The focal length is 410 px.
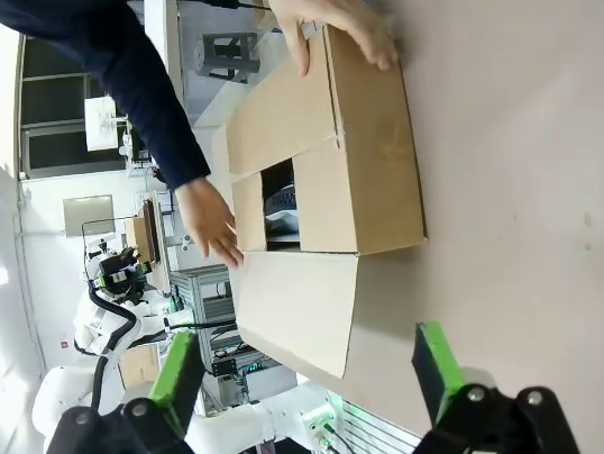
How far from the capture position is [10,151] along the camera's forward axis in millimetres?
4322

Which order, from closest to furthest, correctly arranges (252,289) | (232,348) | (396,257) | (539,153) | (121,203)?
(539,153) < (396,257) < (252,289) < (232,348) < (121,203)

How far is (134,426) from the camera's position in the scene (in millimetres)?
91

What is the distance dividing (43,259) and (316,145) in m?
5.570

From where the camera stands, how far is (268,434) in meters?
0.878

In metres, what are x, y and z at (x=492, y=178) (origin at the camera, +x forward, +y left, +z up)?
(0.366, -0.186, 0.047)

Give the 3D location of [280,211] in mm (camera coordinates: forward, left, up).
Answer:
(591, 32, 22)

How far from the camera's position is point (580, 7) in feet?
0.802

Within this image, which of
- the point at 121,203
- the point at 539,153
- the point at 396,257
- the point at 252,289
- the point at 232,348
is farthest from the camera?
the point at 121,203

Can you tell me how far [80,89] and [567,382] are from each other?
6323 mm

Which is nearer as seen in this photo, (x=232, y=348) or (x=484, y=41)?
(x=484, y=41)

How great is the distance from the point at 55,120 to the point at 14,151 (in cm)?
82.7

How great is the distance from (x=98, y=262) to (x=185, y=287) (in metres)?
1.515

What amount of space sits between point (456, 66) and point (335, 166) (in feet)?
0.551

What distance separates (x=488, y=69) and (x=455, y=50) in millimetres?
49

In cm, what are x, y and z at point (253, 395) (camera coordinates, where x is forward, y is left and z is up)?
(236.9, 29.8, -104.4)

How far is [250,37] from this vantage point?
271.3 centimetres

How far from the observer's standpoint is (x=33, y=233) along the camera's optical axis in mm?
4672

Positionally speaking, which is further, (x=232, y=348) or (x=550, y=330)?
(x=232, y=348)

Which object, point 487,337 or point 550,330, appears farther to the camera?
point 487,337

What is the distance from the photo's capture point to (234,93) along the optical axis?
10.176ft

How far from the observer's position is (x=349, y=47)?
0.410m

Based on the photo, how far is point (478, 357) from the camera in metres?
0.400
